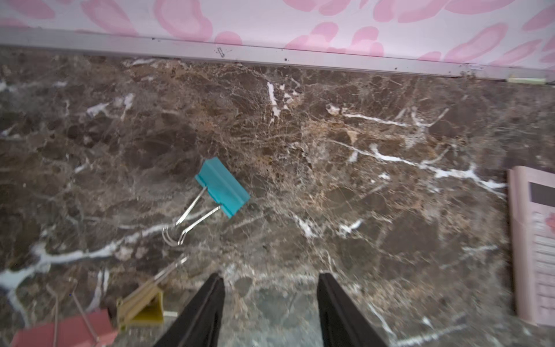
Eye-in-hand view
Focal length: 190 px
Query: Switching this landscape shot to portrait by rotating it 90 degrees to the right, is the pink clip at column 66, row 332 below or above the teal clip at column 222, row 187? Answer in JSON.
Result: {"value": "above"}
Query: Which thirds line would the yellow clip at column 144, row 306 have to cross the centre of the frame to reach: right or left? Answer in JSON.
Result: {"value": "right"}
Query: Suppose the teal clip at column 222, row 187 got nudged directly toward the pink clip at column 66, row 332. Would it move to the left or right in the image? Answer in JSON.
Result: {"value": "left"}
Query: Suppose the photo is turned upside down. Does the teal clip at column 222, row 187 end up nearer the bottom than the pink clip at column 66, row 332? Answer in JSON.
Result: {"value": "yes"}
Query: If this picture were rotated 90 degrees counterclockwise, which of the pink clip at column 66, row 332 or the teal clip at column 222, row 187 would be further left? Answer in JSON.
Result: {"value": "the teal clip"}
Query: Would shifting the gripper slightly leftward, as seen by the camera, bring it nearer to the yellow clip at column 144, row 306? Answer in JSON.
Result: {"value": "yes"}
